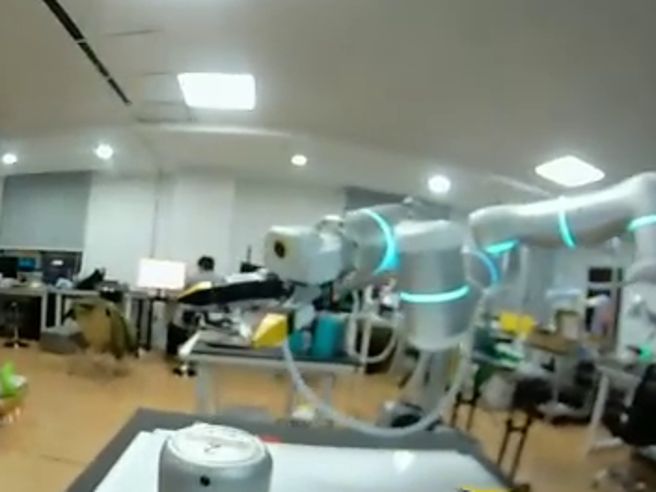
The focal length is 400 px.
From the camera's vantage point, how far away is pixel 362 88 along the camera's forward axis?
3029 mm

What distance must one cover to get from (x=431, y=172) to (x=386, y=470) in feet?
14.57

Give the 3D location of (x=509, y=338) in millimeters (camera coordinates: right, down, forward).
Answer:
(2317, 1005, 4489)

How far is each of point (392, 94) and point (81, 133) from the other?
10.371 ft

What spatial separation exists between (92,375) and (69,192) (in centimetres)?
280.7

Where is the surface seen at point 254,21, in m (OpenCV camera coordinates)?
(-0.359, -1.432, 2.175)

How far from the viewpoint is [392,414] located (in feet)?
7.55

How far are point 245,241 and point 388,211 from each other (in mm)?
4426

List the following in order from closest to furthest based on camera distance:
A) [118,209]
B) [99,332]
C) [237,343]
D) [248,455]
[248,455]
[237,343]
[99,332]
[118,209]

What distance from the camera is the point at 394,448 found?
646 mm

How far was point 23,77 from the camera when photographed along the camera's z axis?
2.29 m

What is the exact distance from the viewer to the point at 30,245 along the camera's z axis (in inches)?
170.38

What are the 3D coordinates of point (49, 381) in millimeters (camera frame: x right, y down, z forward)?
(-2375, 1104, 2633)

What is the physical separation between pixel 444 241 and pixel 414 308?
0.333 feet

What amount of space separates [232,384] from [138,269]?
2.15 m

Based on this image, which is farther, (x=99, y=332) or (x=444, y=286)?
(x=99, y=332)

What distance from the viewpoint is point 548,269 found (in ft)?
15.26

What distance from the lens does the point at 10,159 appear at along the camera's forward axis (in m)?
3.85

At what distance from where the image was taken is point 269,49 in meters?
2.51

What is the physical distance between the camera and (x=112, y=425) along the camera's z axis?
2087mm

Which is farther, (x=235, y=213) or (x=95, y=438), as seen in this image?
(x=235, y=213)

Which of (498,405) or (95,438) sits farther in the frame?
(498,405)

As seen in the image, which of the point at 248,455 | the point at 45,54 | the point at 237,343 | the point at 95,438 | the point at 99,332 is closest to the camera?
the point at 248,455
